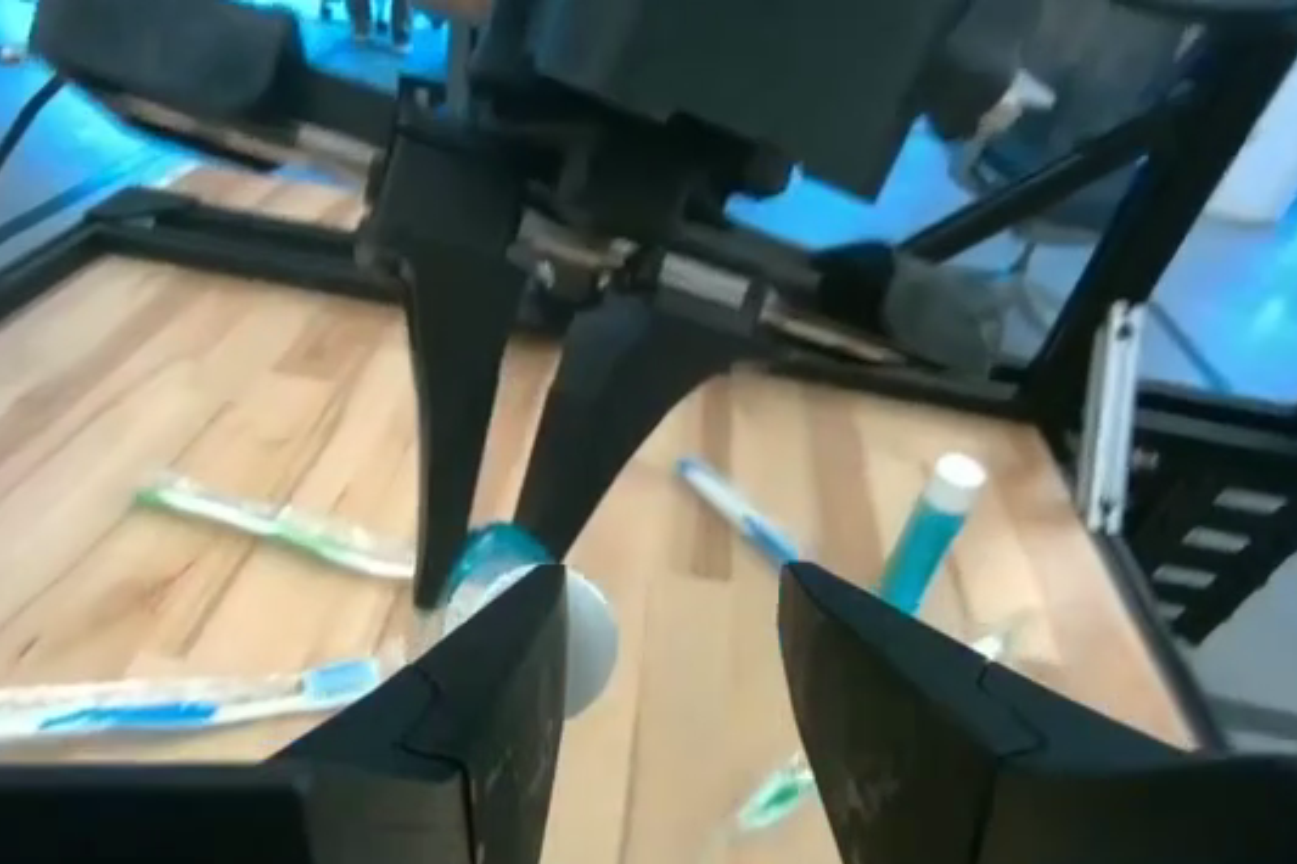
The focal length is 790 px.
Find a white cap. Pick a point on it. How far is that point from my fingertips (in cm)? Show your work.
Where the fingertips would meet: pixel (681, 583), depth ≈ 11.0 cm
White cap: pixel (957, 478), depth ≈ 37.4 cm
Ahead = object depth - fingertip depth = 37.4 - 11.0 = 26.4 cm
Right of the fingertips ≈ 15.6 cm
Down from the fingertips ≈ -0.3 cm
Distance = √(ahead² + right² + down²) = √(26.4² + 15.6² + (-0.3)²) = 30.7 cm
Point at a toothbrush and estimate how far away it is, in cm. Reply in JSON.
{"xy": [714, 490], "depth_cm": 46.6}
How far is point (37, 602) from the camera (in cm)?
35.1
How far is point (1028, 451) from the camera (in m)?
0.561
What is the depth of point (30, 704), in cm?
31.0
